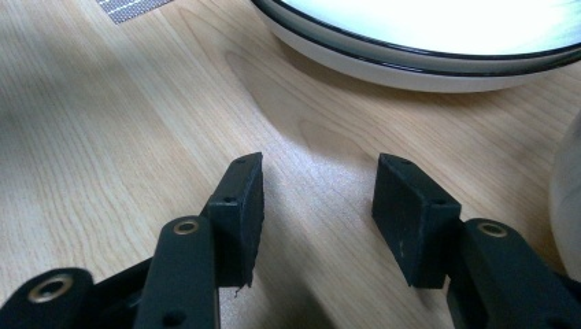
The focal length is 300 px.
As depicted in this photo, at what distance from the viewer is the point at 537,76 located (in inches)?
4.08

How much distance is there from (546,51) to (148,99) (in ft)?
0.51

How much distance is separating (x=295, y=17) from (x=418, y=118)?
69 millimetres

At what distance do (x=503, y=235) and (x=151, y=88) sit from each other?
0.481ft

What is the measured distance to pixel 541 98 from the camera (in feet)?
0.45

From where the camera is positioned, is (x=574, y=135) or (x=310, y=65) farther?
(x=310, y=65)

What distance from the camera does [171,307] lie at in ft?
0.16

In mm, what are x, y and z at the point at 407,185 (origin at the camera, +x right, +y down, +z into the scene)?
(30, 5, 75)

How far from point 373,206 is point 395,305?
0.03 m

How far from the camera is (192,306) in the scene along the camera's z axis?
0.158 feet

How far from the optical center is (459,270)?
67mm

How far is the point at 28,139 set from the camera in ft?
0.42

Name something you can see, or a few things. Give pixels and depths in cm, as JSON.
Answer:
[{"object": "white plate", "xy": [411, 62], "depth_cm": 9.9}, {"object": "white bowl", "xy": [569, 199], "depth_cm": 7.2}]

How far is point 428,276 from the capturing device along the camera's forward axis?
0.07m

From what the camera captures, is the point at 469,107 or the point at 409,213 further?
the point at 469,107

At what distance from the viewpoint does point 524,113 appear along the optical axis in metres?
0.13

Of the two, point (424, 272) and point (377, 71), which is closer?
point (424, 272)

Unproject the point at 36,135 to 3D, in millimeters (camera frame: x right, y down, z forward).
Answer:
(-110, -13, 129)
